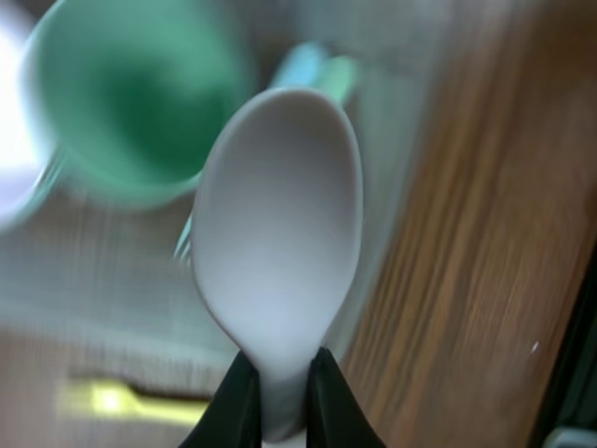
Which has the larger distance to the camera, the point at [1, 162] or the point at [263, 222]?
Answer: point at [1, 162]
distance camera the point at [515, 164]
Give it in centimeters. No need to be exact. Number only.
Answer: 28
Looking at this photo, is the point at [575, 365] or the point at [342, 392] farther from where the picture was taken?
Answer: point at [575, 365]
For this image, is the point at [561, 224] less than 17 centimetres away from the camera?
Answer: no
